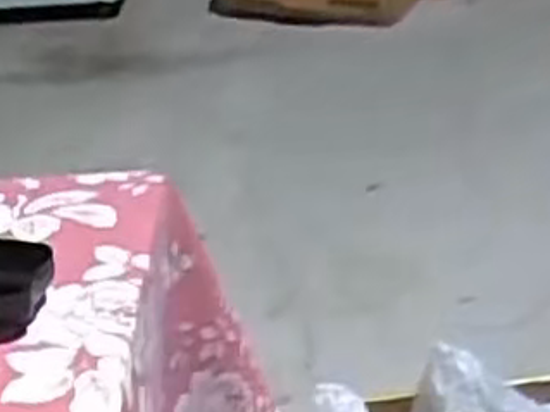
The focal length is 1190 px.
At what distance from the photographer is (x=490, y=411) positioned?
0.82 meters

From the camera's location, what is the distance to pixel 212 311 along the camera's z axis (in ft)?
2.47

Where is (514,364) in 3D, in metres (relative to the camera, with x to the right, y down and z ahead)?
(0.383, 0.255, 1.947)

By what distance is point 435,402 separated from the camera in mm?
822

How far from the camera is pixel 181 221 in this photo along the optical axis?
71.9cm

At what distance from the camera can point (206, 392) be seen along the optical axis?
75.0 centimetres

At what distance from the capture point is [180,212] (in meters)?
0.72

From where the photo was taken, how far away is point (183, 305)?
739mm

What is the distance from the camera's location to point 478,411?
82.0 centimetres

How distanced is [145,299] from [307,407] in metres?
1.36

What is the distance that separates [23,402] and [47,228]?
0.16m

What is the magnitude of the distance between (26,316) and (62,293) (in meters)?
0.03

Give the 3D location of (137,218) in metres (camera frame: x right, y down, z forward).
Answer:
(-0.081, 0.007, 0.695)

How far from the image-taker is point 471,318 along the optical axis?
2058mm

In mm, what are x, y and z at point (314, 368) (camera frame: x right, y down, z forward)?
(64, 265, 1952)

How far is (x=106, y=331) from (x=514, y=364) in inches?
57.52
